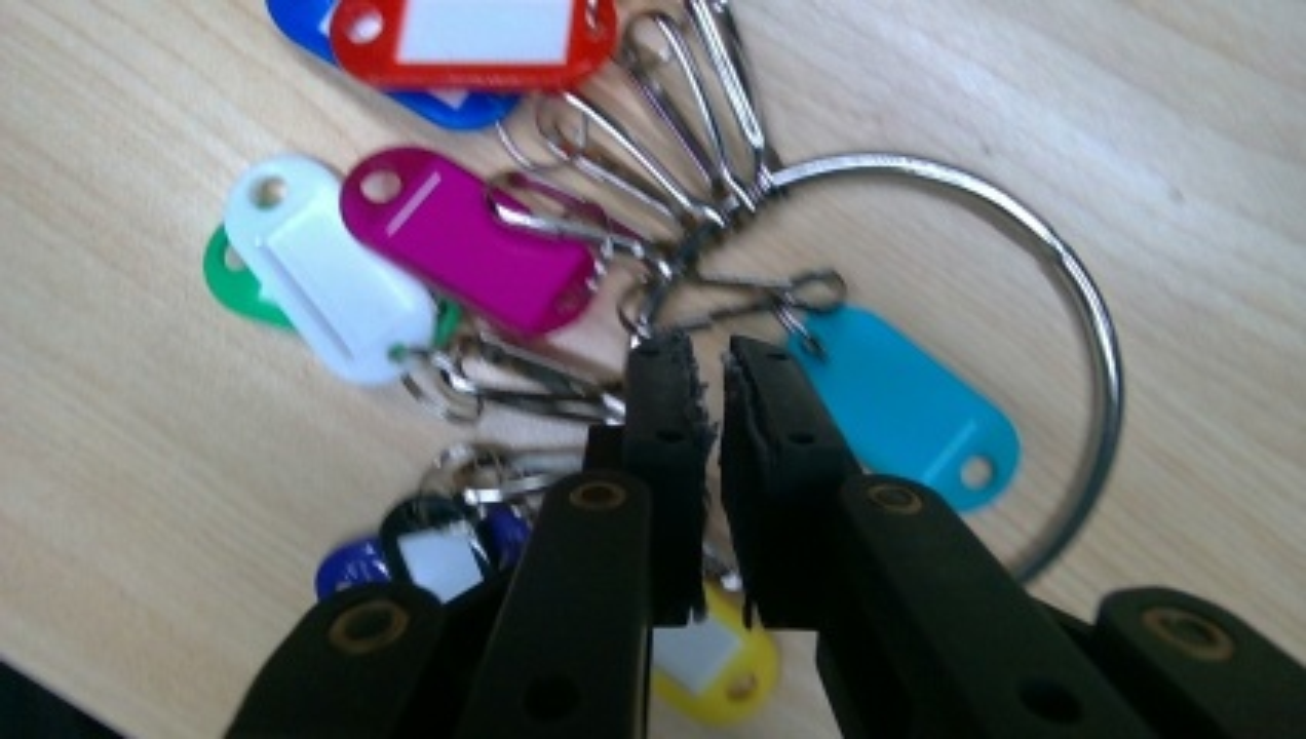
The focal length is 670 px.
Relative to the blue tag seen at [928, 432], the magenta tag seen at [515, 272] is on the left in the image.
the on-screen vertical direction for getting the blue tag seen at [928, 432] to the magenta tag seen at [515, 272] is up
